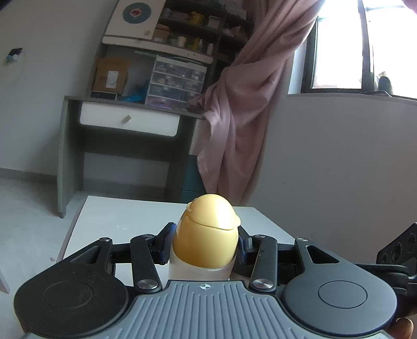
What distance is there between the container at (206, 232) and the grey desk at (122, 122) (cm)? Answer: About 102.2 centimeters
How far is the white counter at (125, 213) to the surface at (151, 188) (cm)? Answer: About 139.5 centimeters
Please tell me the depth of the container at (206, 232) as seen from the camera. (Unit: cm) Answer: About 9.8 centimeters
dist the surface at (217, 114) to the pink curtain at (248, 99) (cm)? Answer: About 20.8 centimeters
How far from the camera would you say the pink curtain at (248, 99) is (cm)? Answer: About 107.3 centimeters
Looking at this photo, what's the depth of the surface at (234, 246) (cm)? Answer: About 10.4 centimeters
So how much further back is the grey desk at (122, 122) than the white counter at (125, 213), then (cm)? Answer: About 62.4 centimeters
